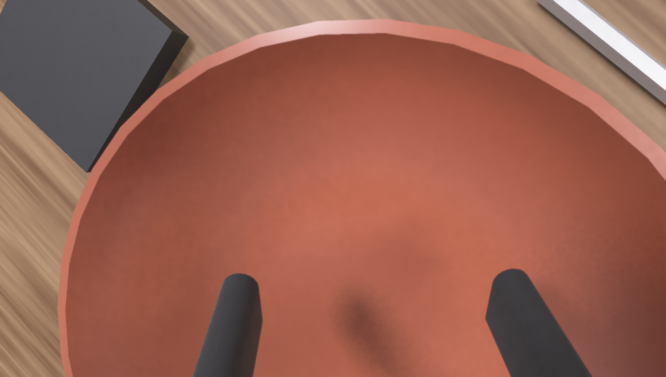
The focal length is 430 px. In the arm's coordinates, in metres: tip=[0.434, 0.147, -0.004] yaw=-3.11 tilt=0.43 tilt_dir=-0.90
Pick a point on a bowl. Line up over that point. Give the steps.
Bowl: at (367, 210)
Going straight down, the gripper lands at: (393, 252)
Gap right in the picture ~ -0.009 m
Gap up in the picture ~ 0.013 m
Picture right, in the arm's axes = (cos(yaw), sin(yaw)) = (cos(-3.11), sin(-3.11)) = (-1.000, -0.032)
Picture up, in the arm's axes = (-sin(yaw), cos(yaw)) = (0.032, -1.000)
Move = gap right * picture right + gap up * picture up = -0.009 * (-1.000, -0.032) + 0.013 * (0.032, -1.000) = (0.009, -0.013) m
Target = tip + move = (0.434, 0.147) + (0.009, -0.013) = (0.443, 0.134) m
Length of the move = sqrt(0.009**2 + (-0.013)**2) = 0.016 m
Lined up before moving (within 0.02 m)? 0.016 < 0.02, so yes
